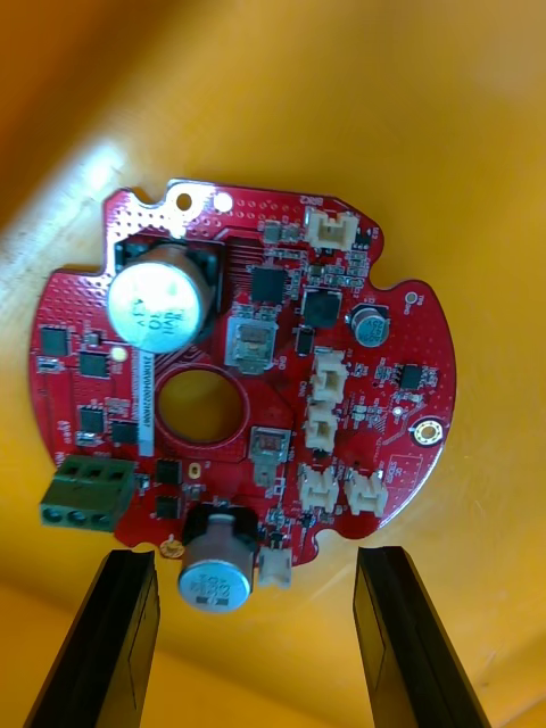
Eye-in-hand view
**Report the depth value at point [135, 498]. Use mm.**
From the viewpoint of this photo, point [135, 498] is 104 millimeters away.

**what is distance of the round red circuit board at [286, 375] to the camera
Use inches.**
The distance between the lens and the round red circuit board at [286, 375] is 3.6 inches.

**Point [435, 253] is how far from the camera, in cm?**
The estimated depth of point [435, 253] from the camera is 9.8 centimeters.

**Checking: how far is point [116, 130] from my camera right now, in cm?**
Point [116, 130] has a depth from the camera of 8.1 centimeters.

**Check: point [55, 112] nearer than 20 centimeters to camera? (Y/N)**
Y

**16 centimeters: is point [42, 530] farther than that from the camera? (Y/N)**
N

